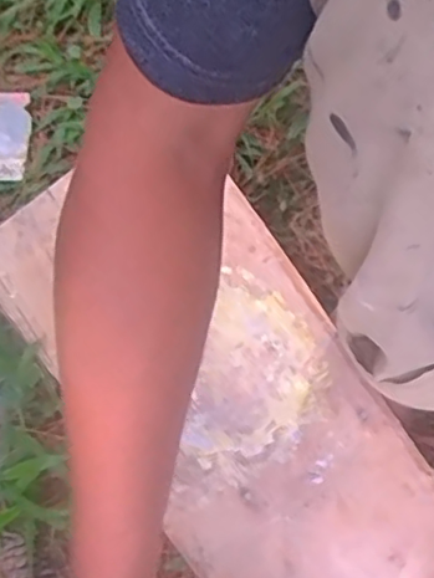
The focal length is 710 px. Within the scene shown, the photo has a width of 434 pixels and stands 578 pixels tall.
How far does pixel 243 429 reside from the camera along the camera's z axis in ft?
1.73

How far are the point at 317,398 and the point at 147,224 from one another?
239 mm

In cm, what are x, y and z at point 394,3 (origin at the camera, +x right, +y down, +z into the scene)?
(4.9, -7.7, 20.6)

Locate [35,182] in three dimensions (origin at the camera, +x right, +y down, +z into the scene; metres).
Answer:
(-0.172, -0.098, 0.693)

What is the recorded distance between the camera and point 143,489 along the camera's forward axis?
0.35 metres

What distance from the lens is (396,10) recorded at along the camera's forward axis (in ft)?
0.68

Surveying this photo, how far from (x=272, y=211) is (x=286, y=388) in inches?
8.56

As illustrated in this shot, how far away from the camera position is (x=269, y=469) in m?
0.52

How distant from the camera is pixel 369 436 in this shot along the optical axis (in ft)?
1.67

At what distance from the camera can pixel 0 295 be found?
591 millimetres

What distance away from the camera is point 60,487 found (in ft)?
1.80

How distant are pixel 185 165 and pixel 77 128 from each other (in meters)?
0.41

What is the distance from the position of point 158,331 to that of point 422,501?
26.1 cm

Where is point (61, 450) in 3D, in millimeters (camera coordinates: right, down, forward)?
(-125, 131, 558)

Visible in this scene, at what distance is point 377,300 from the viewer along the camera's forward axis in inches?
12.81

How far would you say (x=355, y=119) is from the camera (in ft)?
0.82

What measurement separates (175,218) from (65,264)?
0.06 metres

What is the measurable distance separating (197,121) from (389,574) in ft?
1.11
